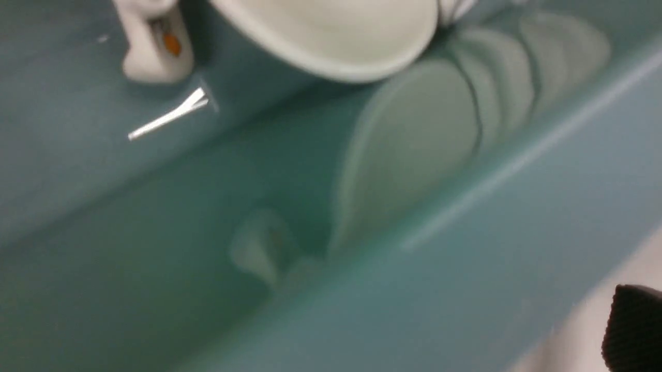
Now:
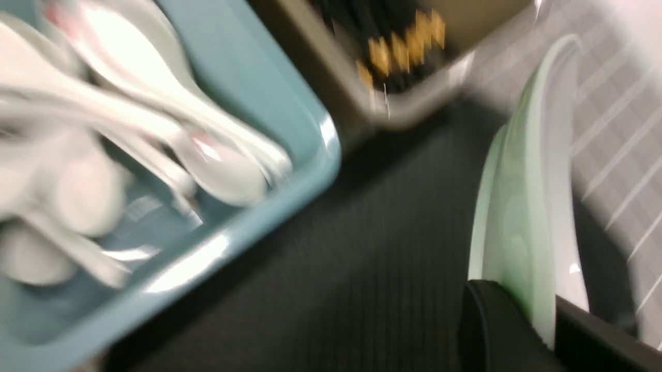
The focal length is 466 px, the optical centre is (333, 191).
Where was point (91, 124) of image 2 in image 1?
out of view
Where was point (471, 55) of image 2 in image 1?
out of view
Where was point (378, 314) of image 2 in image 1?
out of view
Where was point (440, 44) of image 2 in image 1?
out of view
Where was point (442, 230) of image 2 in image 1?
out of view
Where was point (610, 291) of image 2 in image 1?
out of view
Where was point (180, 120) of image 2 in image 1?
out of view
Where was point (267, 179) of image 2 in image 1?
out of view
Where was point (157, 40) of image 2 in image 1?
out of view
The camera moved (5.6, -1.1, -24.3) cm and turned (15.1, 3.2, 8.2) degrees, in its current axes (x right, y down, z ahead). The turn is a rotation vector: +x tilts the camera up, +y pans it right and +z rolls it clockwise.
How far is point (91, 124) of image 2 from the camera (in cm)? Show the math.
Match in image 1: out of view, so can't triangulate
Depth by eye ≈ 31.1 cm
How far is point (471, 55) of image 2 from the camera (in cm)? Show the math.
Match in image 1: out of view, so can't triangulate
Depth by eye ≈ 37.5 cm
